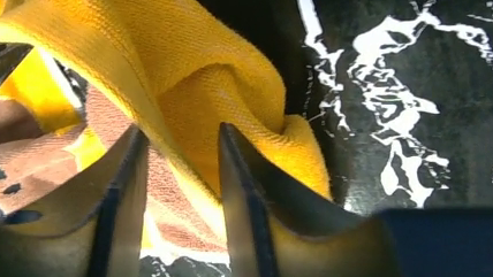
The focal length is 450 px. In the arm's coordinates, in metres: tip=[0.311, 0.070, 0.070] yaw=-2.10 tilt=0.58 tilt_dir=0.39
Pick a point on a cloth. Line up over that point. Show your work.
Cloth: at (164, 67)
Where the gripper would land: (191, 123)
Gap right in the image ≈ -0.009 m
Gap up in the image ≈ 0.021 m
Image right, in the arm's axes = (cos(yaw), sin(yaw)) = (cos(-2.10), sin(-2.10)) = (-0.505, -0.863)
Image up, in the arm's axes = (-sin(yaw), cos(yaw)) = (0.863, -0.505)
Move = gap right × image right + gap up × image up = -0.009 × (-0.505, -0.863) + 0.021 × (0.863, -0.505) = (0.023, -0.003) m
New position = tip + move = (0.311, 0.070) + (0.023, -0.003) = (0.334, 0.067) m
Length of the move = √(0.023² + (-0.003)²) = 0.023 m
Lined up before the move (within 0.02 m)? 0.023 ≥ 0.02, so no
